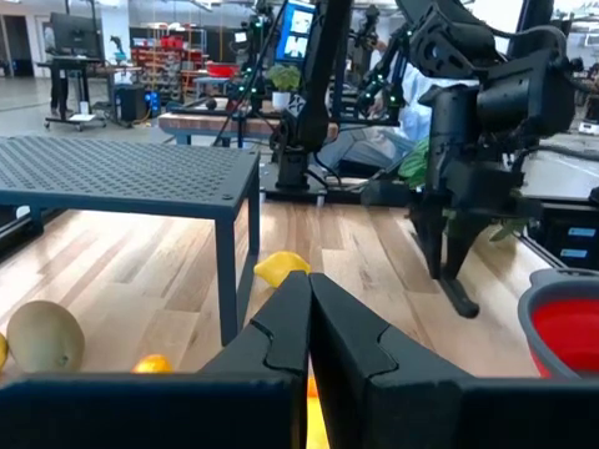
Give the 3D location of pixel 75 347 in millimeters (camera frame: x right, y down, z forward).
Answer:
(-198, 109, 341)

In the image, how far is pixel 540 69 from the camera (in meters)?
0.389

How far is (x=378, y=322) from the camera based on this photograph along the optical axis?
3.02 inches

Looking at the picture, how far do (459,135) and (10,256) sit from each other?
0.601 metres

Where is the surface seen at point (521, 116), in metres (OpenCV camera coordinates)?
(0.213, -0.104, 0.403)

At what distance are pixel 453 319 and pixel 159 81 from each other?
14.563 feet

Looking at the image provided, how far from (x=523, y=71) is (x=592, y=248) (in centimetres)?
102.0

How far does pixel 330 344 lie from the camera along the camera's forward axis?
3.13 inches

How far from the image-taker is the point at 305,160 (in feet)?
2.593

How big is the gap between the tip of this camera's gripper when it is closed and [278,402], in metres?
0.076

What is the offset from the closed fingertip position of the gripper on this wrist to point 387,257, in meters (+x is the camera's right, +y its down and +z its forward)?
(0.129, 0.030, 0.510)

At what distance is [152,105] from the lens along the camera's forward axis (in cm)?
423.1

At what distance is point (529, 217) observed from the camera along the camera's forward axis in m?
0.470

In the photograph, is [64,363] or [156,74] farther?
[156,74]

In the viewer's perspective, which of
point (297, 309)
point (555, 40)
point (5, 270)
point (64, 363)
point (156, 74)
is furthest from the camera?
point (156, 74)

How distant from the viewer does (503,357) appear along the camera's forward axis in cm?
41.2

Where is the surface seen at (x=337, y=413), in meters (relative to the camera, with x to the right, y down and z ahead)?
(0.007, 0.036, 0.077)

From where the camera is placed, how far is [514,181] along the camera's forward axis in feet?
1.427

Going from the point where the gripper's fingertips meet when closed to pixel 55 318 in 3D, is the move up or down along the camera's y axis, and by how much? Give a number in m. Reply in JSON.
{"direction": "down", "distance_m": 0.064}

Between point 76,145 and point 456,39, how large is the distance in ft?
1.543

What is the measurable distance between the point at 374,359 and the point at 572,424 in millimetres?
29

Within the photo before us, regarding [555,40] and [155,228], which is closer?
[555,40]

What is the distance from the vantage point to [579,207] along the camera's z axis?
1138mm

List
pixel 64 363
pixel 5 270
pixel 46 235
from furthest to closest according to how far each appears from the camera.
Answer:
pixel 46 235 → pixel 5 270 → pixel 64 363

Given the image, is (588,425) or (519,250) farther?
(519,250)

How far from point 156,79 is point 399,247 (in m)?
4.261

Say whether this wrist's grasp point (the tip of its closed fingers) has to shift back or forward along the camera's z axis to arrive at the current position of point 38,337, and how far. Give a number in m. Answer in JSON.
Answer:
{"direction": "forward", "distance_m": 0.217}
